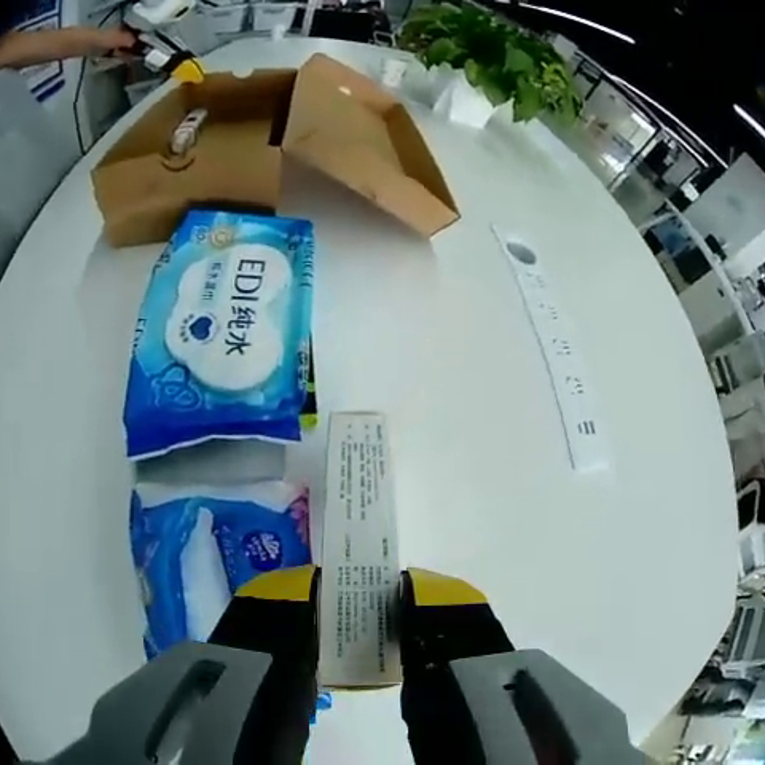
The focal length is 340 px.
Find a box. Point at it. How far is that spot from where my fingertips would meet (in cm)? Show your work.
Where the fingertips would meet: at (389, 548), depth ≈ 12.8 cm
Box: at (359, 585), depth ≈ 9.8 cm
Ahead = object depth - fingertip depth = 9.8 - 12.8 = -3.0 cm
Right of the fingertips ≈ -1.2 cm
Down from the fingertips ≈ 0.1 cm
Total distance = sqrt(ahead^2 + right^2 + down^2) = sqrt((-3.0)^2 + (-1.2)^2 + 0.1^2) = 3.2 cm
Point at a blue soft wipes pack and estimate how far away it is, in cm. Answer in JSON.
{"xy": [217, 370], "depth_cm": 17.3}
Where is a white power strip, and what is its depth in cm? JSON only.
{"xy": [576, 397], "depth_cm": 27.6}
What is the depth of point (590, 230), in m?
0.445
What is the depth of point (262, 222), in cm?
21.0
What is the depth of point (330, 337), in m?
0.232
